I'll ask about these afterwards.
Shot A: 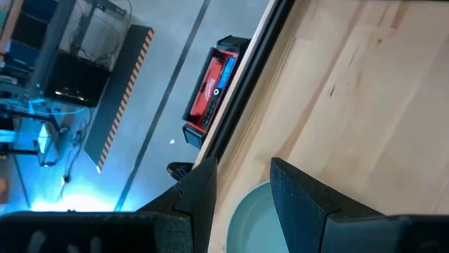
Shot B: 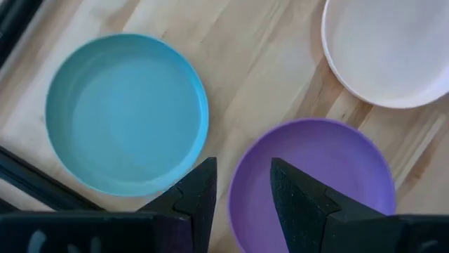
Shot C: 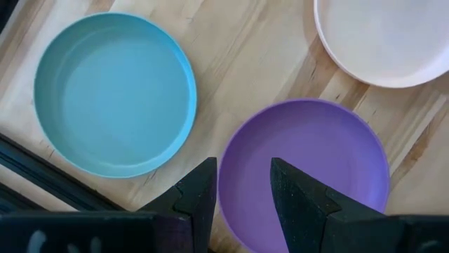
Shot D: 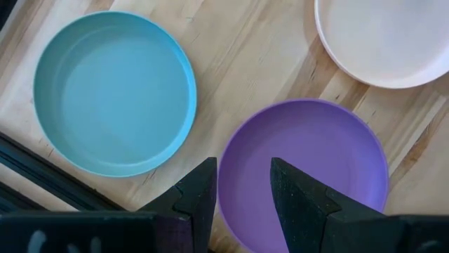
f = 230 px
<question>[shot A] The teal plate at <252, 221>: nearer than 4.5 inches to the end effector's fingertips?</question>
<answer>no</answer>
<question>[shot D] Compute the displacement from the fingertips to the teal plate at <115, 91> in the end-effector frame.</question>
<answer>left by 5.6 inches / up by 0.2 inches / forward by 6.8 inches</answer>
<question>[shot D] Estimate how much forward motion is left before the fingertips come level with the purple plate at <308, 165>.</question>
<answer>roughly 5.9 inches</answer>
